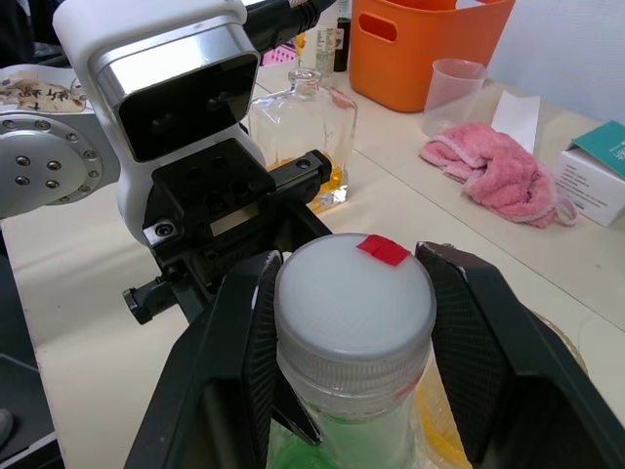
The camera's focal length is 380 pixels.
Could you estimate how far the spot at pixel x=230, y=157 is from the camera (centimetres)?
The spot at pixel x=230, y=157 sits about 13.3 cm away.

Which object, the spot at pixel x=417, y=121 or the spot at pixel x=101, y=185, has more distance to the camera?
The spot at pixel x=417, y=121 is more distant.

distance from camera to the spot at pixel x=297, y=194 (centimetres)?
14.7 cm from the camera.

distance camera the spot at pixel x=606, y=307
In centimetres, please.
Somewhere near 33.6 cm.

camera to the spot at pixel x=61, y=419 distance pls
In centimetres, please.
About 24.0 cm from the camera.

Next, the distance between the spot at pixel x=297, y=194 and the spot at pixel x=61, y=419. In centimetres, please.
Roughly 22.4 cm.

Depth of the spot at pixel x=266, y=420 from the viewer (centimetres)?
The depth is 6.9 cm.

